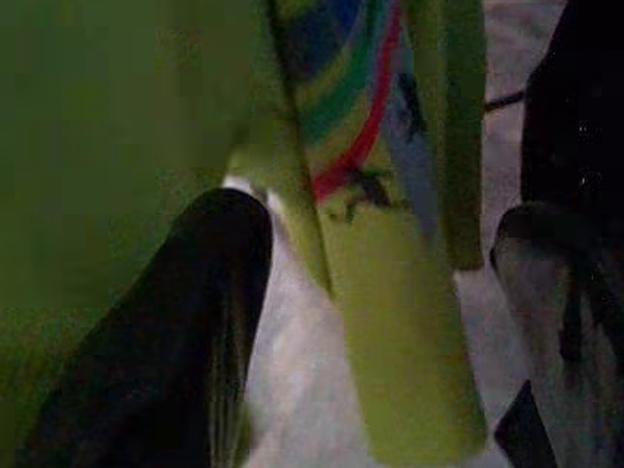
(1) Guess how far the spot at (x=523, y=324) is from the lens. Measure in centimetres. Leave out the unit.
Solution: 9.6
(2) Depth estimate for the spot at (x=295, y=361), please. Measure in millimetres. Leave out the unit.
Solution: 718
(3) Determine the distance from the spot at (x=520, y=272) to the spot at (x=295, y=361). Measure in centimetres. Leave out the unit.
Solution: 64.2
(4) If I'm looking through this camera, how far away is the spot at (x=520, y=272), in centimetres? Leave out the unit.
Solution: 9.4
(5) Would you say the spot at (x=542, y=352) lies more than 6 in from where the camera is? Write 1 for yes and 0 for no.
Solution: 0
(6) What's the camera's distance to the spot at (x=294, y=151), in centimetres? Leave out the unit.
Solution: 15.5
